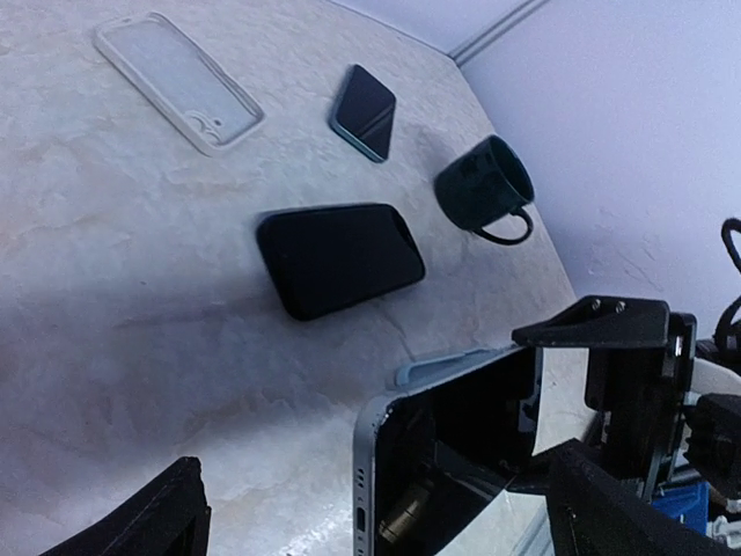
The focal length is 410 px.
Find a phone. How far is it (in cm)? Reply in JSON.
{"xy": [332, 257], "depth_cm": 29.5}
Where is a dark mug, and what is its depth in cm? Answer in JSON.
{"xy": [484, 185], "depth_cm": 41.2}
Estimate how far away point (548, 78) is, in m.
0.708
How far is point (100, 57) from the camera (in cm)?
22.3
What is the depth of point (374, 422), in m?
0.098
